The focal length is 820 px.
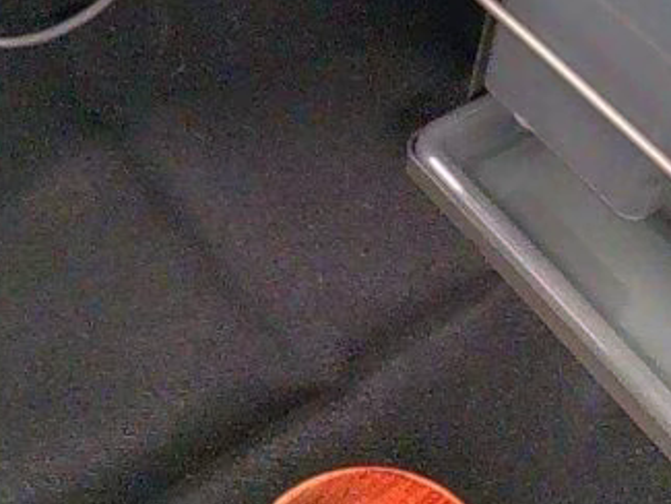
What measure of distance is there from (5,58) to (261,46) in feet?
0.29

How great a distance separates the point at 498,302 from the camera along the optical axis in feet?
0.79

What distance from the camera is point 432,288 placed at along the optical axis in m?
0.24

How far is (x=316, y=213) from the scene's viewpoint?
0.26 meters

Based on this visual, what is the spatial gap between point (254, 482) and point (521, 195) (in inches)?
4.57

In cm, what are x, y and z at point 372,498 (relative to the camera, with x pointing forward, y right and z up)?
(18.7, 0.9, -5.7)

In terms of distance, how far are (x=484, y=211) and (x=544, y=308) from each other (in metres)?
0.03

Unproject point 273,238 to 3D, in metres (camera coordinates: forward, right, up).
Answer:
(0.251, -0.019, 0.004)

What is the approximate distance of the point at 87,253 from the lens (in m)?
0.25

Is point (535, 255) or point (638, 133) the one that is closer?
point (638, 133)

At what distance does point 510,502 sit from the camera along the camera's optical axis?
0.21 meters

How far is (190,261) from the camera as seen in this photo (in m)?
0.25

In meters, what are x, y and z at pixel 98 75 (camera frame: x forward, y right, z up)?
(0.281, -0.082, 0.061)

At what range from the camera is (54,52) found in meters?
0.29

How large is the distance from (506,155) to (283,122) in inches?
2.92

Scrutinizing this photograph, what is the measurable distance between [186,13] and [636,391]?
200 millimetres

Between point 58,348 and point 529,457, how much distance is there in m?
0.14

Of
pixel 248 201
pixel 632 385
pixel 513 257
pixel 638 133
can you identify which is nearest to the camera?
pixel 638 133

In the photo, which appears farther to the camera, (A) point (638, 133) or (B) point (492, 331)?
(B) point (492, 331)

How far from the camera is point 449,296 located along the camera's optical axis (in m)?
0.24

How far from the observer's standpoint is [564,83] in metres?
0.19

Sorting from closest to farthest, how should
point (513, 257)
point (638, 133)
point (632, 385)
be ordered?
point (638, 133) → point (632, 385) → point (513, 257)

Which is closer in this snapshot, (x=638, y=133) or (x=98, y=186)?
(x=638, y=133)
